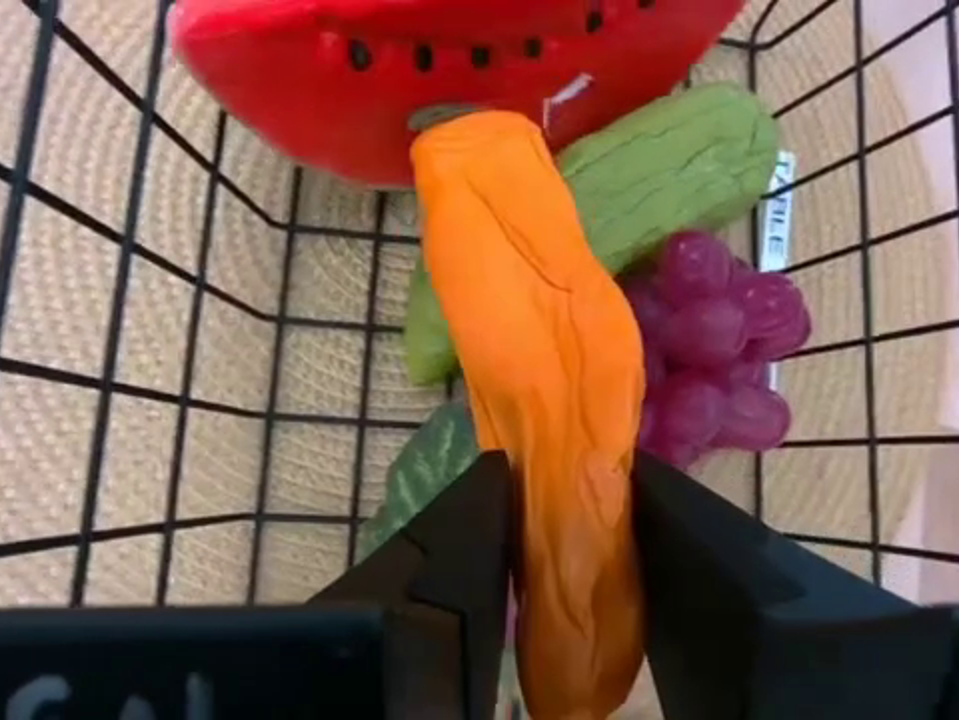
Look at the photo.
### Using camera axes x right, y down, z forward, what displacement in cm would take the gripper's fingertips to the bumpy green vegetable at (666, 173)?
3.4, -7.1, 6.5

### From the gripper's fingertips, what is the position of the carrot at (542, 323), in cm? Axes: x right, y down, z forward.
-0.4, -2.6, -1.3

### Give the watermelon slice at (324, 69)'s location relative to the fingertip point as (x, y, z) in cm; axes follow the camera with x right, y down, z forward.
-4.7, -8.2, 2.6

